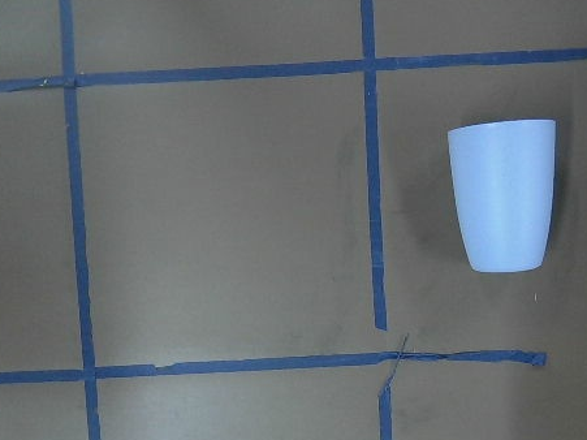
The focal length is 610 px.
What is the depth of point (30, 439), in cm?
50.8
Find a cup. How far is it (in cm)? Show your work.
Position in the image: (504, 159)
Edges: (501, 121), (501, 271)
Size in pixels = 271 - 121 = 150 px
Real size ~ 10.6 cm
Depth = focal length * real size / size in pixels = 610 * 10.6 / 150 = 43.1 cm
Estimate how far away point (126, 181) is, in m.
0.493
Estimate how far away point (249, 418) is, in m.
0.508
